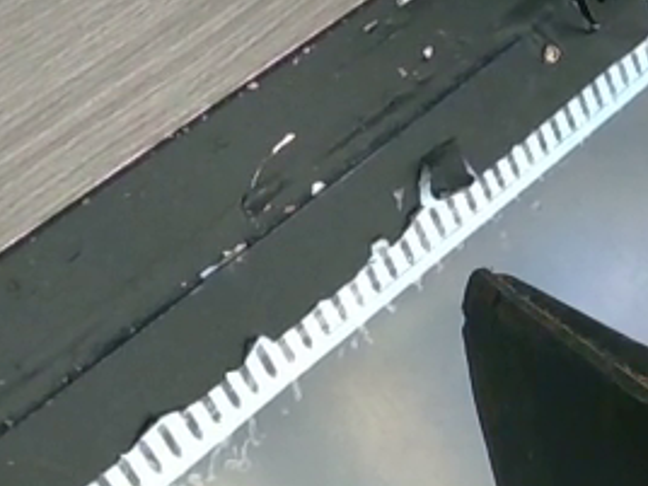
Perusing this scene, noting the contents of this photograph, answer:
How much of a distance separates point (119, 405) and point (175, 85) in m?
0.14

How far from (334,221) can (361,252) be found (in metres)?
0.02

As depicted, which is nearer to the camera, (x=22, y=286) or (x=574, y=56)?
(x=22, y=286)

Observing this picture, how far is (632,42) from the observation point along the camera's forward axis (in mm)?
524

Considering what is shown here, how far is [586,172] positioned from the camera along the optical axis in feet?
1.71

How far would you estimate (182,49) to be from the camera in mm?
387

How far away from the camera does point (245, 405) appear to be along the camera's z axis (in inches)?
16.91

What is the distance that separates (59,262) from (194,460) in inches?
4.35

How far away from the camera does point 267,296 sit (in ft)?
1.40

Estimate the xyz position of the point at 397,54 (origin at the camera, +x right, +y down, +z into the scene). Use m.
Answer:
(0.034, -0.088, 0.445)

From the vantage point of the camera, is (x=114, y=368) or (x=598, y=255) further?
(x=598, y=255)

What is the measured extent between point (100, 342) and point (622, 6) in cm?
32.4

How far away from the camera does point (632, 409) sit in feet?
0.33

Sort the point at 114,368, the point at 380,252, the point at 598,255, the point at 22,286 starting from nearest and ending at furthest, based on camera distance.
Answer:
the point at 22,286 < the point at 114,368 < the point at 380,252 < the point at 598,255

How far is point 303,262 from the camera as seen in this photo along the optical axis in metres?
0.43

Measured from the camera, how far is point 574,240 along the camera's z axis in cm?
52.5

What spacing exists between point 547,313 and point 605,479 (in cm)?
2.5

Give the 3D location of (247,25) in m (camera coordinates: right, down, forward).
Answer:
(-0.033, -0.093, 0.401)

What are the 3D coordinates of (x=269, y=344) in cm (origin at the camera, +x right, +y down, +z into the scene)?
(-2.5, 4.5, 43.2)

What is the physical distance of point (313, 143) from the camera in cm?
42.8

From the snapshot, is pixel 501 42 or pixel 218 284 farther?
pixel 501 42

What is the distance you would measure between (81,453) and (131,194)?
10.9 centimetres

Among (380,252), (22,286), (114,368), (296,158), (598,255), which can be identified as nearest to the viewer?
(22,286)
